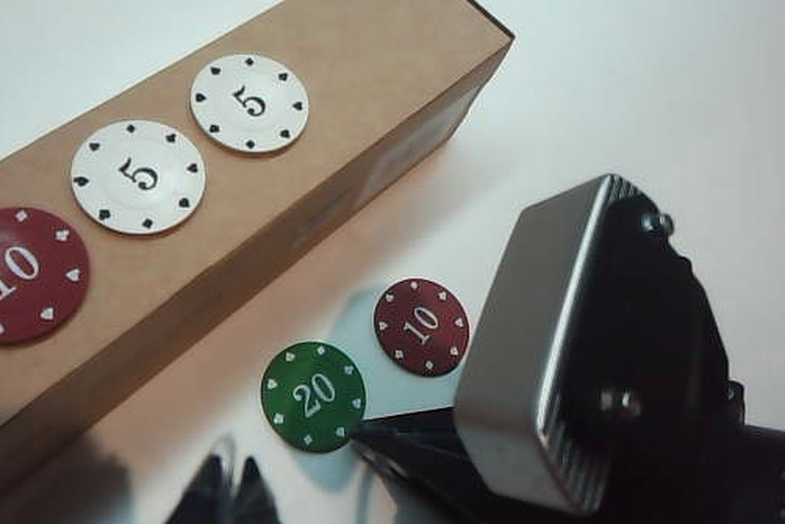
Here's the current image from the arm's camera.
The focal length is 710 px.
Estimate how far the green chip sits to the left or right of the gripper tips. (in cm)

right 1.4cm

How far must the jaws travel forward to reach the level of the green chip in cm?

12.7cm

